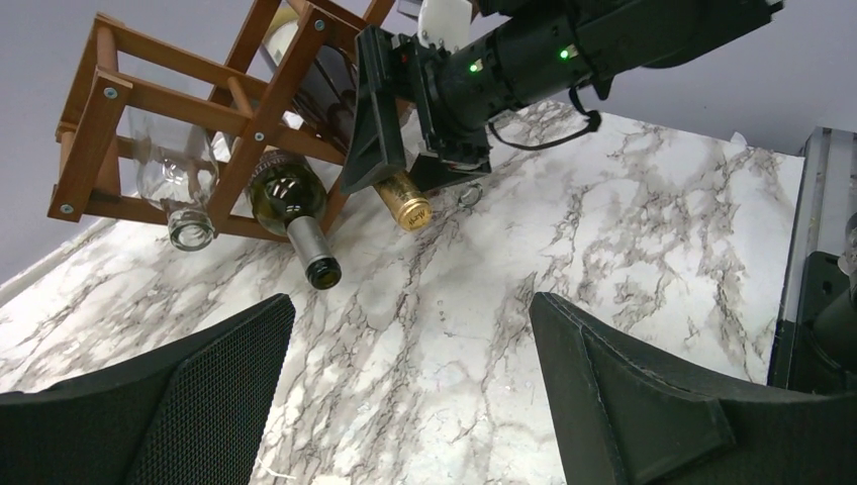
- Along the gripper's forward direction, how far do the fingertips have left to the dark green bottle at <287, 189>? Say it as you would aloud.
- twenty-two centimetres
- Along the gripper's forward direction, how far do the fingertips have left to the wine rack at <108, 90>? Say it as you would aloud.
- nineteen centimetres
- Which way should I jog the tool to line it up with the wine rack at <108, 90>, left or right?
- left
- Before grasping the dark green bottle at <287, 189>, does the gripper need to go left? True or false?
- true
